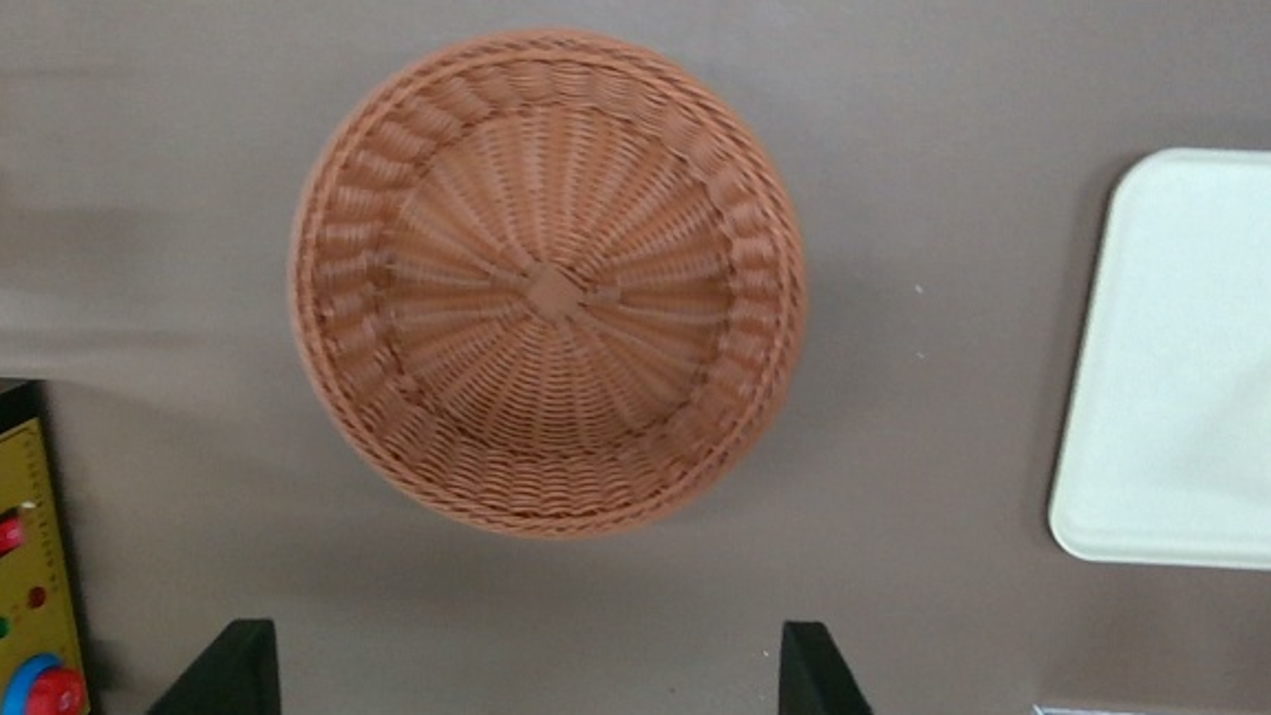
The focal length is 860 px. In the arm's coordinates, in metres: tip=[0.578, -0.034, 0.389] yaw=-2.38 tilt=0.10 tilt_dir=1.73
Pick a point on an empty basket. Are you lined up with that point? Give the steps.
Empty basket: pixel (548, 281)
Where the gripper would land: (608, 297)
Error right in the picture ≈ -0.037 m
Error up in the picture ≈ 0.009 m
Picture right, in the arm's axes = (cos(yaw), sin(yaw)) = (cos(-2.38), sin(-2.38)) = (-0.724, -0.690)
Picture up, in the arm's axes = (-sin(yaw), cos(yaw)) = (0.690, -0.724)
Move = error right · picture right + error up · picture up = -0.037 · (-0.724, -0.690) + 0.009 · (0.690, -0.724) = (0.033, 0.019) m
Target = tip + move = (0.578, -0.034) + (0.033, 0.019) = (0.611, -0.015) m
Distance to move = √(0.033² + 0.019²) = 0.038 m
Lined up (within 0.02 m)? 0.038 ≥ 0.02, so no
